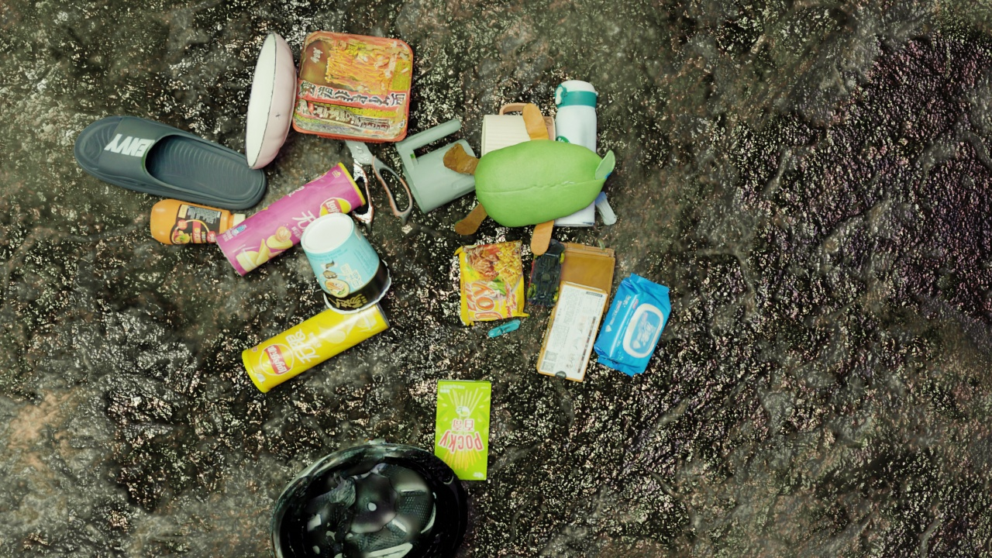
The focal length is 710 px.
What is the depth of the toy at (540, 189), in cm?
104.7
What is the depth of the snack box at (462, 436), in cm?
113.0
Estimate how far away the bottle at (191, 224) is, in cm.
106.1
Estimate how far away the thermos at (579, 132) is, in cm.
111.9
